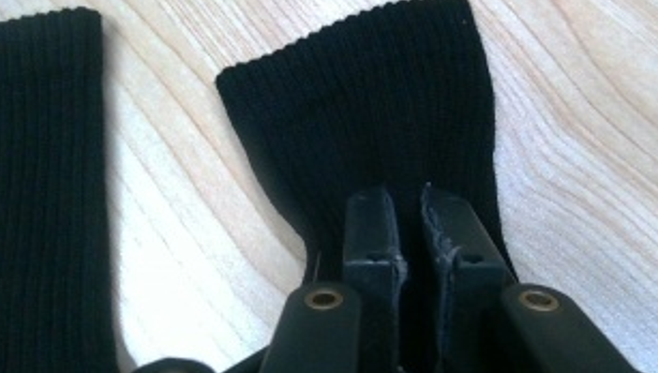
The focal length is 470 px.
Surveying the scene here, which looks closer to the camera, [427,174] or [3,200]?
[427,174]

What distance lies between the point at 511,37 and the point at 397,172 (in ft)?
0.20

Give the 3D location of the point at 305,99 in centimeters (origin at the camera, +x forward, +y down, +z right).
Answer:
(10.8, -2.0, -0.5)

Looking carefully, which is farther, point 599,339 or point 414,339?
point 414,339

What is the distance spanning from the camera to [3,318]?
112 mm

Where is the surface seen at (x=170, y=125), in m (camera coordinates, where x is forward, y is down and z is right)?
(0.129, -0.016, -0.042)

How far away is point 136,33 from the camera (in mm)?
140

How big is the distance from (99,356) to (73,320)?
11 mm

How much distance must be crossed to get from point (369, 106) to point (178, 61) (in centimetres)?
6.2

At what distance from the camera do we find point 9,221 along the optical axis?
120 millimetres

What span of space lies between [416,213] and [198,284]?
5.6 cm

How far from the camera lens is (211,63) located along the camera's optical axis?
134 mm

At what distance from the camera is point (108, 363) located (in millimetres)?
107

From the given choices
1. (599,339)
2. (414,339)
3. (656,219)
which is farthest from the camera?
(656,219)

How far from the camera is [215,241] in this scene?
11.7 cm

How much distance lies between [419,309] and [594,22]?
0.10 metres

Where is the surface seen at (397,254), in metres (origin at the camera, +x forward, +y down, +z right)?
(0.077, 0.011, 0.012)

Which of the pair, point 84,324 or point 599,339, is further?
point 84,324

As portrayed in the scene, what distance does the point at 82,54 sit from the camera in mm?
135

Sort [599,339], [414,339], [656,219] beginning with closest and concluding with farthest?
[599,339]
[414,339]
[656,219]

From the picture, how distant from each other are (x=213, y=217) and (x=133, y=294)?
0.086ft

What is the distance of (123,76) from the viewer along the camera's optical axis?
5.33 inches

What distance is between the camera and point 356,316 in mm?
67
